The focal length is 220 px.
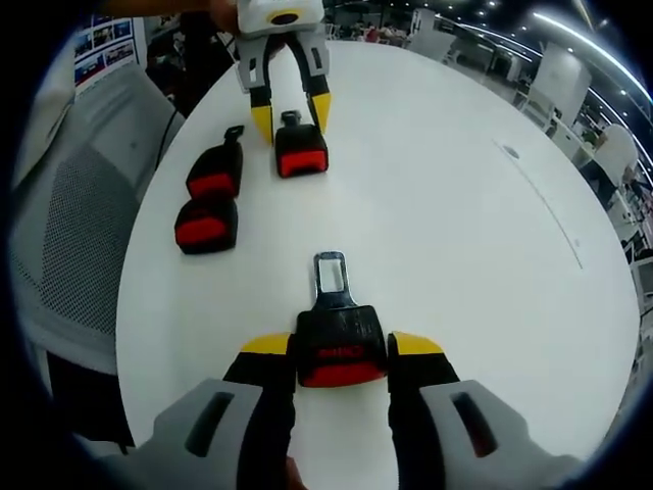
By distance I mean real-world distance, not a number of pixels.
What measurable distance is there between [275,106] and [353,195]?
24.7 cm

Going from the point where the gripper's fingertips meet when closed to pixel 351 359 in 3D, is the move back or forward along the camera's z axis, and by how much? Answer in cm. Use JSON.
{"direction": "back", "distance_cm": 2.0}

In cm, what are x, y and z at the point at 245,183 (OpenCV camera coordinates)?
(-9.2, -6.4, 20.8)

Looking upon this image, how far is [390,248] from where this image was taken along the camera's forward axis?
174 millimetres

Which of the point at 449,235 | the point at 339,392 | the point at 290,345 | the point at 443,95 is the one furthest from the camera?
the point at 443,95

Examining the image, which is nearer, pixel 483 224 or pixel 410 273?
pixel 410 273

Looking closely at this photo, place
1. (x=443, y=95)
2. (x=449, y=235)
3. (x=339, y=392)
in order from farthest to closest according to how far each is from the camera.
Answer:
(x=443, y=95) > (x=449, y=235) > (x=339, y=392)

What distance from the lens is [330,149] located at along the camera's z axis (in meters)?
0.243

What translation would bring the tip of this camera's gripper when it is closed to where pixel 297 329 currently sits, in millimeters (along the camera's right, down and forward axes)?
(-25, -12, -7)

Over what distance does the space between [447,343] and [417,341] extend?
0.206 feet

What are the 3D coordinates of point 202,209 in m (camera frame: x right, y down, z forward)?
(-0.101, -0.027, 0.145)

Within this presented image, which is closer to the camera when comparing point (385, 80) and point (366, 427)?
point (366, 427)

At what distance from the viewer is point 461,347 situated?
13.0cm

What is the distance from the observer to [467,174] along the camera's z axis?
0.798 feet

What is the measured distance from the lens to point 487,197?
0.223 m

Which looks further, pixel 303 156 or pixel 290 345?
pixel 303 156

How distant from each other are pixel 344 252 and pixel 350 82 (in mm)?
417

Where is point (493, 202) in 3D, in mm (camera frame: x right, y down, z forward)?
(206, -54, 220)

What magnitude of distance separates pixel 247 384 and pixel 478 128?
0.511 meters

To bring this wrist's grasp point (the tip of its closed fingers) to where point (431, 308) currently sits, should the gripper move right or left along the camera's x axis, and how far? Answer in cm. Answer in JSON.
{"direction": "right", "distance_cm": 7.0}

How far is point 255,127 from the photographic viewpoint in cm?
27.2

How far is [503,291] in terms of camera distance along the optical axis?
0.156 metres

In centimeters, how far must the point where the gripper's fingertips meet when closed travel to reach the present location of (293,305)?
4.2

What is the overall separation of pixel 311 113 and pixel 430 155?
0.161 m

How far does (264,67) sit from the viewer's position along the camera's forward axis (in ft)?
0.531

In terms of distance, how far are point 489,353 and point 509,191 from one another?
24.6cm

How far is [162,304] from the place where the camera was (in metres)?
0.134
